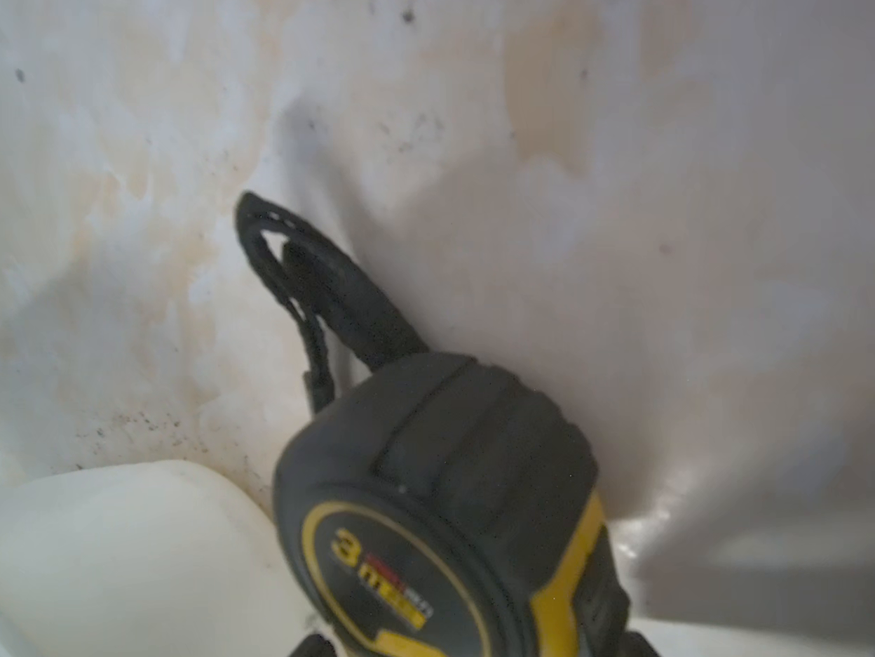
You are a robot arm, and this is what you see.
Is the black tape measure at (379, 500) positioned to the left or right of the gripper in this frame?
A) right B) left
B
